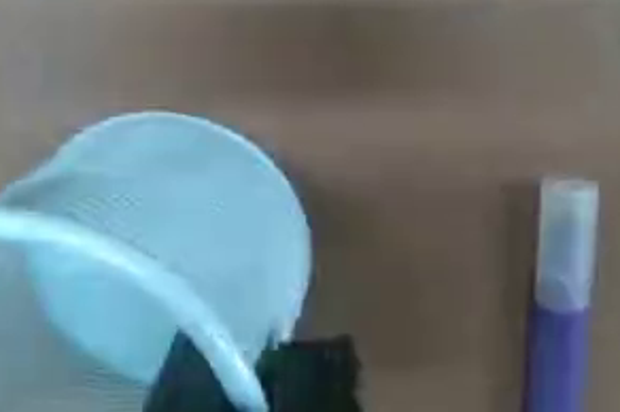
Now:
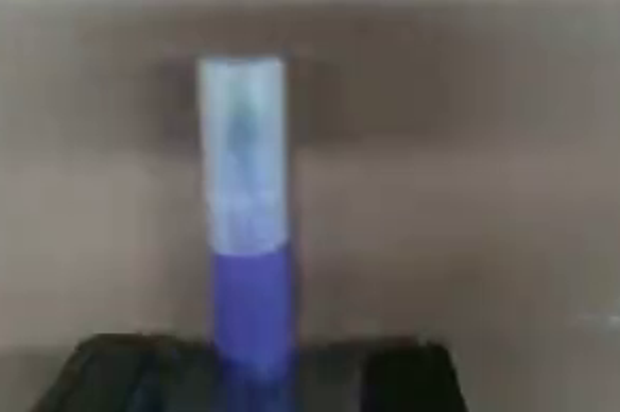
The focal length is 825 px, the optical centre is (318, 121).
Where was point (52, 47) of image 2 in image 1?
[440, 167]
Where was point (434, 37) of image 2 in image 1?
out of view
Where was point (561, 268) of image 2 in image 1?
out of view
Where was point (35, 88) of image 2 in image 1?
[425, 193]
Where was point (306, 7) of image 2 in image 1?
[611, 147]
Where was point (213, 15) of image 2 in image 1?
[549, 150]
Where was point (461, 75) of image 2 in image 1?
out of view
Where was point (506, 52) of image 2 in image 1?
out of view
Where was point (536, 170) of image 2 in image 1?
out of view
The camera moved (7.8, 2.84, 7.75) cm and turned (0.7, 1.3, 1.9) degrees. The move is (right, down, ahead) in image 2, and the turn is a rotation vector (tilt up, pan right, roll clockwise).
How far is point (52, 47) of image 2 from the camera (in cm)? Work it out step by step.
In image 1: (440, 167)
Lens distortion: small
With the camera's turn undone = (440, 167) rotated by (-0.7, -1.3, -1.9) degrees = (423, 173)
Parallax in x = 423 - 52 = 371 px
Pixels from centre = 423 - 318 = 105 px
Depth = (focal length * move right - pixels from centre * move ahead) / parallax = (825 * 7.8 - 105 * 7.75) / 371 = (6435 - 813.75) / 371 = 5621.25 / 371 = 15.2 cm
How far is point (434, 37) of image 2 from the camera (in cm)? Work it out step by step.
In image 1: out of view, so can't triangulate
Depth: about 15.2 cm
